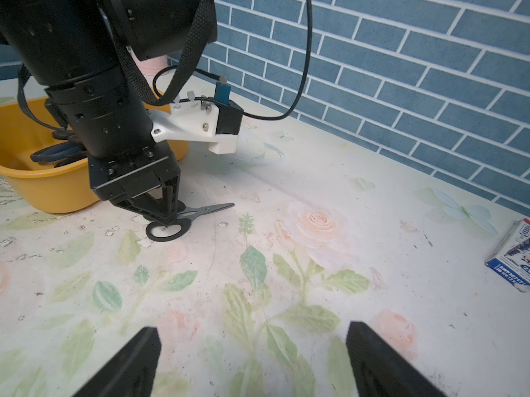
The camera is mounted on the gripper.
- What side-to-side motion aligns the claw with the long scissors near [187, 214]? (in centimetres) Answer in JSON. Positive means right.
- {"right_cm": -8.1}
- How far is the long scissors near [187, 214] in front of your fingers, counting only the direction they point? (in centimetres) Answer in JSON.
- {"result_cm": 19.7}
